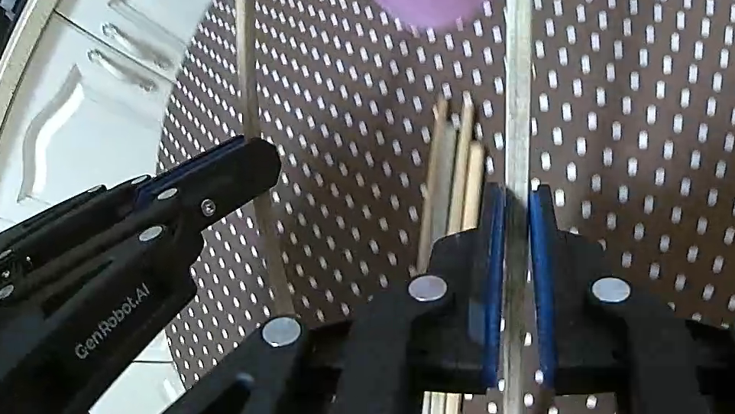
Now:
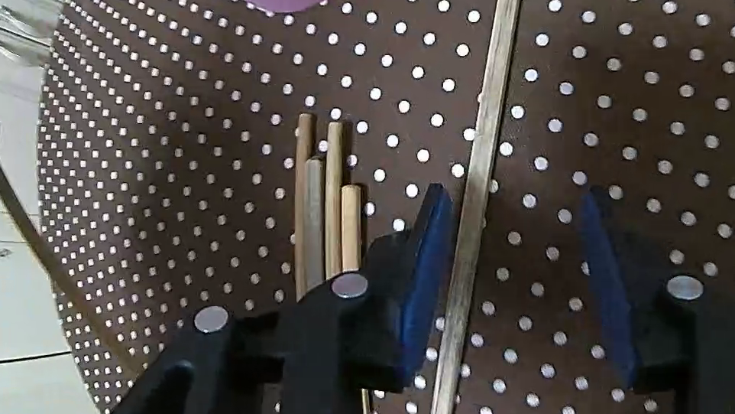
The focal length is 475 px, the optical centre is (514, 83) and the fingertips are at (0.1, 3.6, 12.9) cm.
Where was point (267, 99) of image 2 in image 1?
[414, 92]
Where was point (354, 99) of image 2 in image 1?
[482, 91]
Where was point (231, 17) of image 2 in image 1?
[387, 34]
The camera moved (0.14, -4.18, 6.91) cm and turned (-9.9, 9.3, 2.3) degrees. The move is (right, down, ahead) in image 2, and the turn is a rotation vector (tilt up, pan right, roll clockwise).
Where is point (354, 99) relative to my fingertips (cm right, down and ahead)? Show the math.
Match in image 1: (482, 91)
Lens distortion: small
Without the rotation = (482, 91) rotated by (9.9, -9.3, -2.3) degrees = (401, 10)
Shift in y = 10 - 99 = -89 px
Pixels from centre = 10 - 83 = -73 px
Depth = (focal length × move down - pixels from centre × move ahead) / shift = (475 × (-4.18) - (-73) × 6.91) / (-89) = (-1985.5 - (-504.43)) / (-89) = -1481.07 / (-89) = 16.6 cm
Right of the camera ≈ -5.9 cm
Down from the camera ≈ 0.6 cm
From the fingertips = (right, down, depth) - fingertips = (-5.9, 0.6, 16.6) - (0.1, 3.6, 12.9) = (-6.0, -3.0, 3.7) cm
Between the fingers? no
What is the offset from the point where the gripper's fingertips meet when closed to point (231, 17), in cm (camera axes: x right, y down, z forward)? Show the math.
Match in image 1: (387, 34)
Lens distortion: too large to triangulate
Depth by eye ≈ 17.7 cm
Right of the camera ≈ -12.2 cm
Down from the camera ≈ -2.8 cm
From the fingertips = (right, down, depth) - fingertips = (-12.2, -2.8, 17.7) - (0.1, 3.6, 12.9) = (-12.3, -6.4, 4.8) cm
Between the fingers? no
